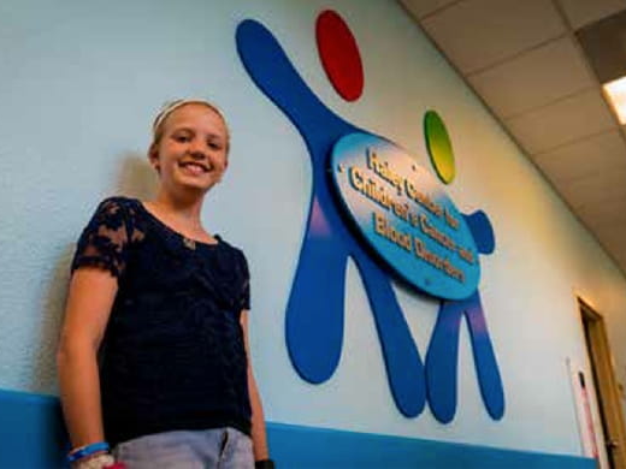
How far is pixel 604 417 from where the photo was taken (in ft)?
15.7

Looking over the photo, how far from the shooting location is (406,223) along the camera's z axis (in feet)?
7.33

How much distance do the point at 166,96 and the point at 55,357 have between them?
624mm

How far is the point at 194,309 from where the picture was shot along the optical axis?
1055 mm

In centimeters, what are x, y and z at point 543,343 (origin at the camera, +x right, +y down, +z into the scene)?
(127, 60, 349)

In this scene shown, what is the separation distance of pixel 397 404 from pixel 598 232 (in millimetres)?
4166

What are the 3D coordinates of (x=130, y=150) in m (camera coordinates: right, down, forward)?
(-0.36, -0.17, 1.24)

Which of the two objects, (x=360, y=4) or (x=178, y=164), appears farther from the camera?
(x=360, y=4)

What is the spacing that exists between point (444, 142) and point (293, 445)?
1.86 m

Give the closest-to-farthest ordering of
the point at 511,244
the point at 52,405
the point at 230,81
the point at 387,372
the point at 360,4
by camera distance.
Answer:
the point at 52,405
the point at 230,81
the point at 387,372
the point at 360,4
the point at 511,244

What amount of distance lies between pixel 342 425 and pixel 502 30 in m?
2.14

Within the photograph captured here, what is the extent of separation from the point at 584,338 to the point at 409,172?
2.74m

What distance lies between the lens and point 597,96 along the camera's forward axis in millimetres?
3560

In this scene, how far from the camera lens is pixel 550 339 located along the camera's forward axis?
3.62 m

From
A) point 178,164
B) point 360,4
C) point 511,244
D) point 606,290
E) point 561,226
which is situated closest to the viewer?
point 178,164

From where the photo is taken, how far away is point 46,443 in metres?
0.93

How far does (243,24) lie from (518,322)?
2183 mm

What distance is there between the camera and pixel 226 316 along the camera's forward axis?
1133 millimetres

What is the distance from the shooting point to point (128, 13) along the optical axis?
1.33m

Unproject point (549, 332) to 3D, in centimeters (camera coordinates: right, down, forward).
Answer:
(136, 56, 363)

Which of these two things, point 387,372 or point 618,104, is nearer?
point 387,372

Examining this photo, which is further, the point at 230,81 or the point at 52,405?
the point at 230,81

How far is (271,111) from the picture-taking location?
1725mm
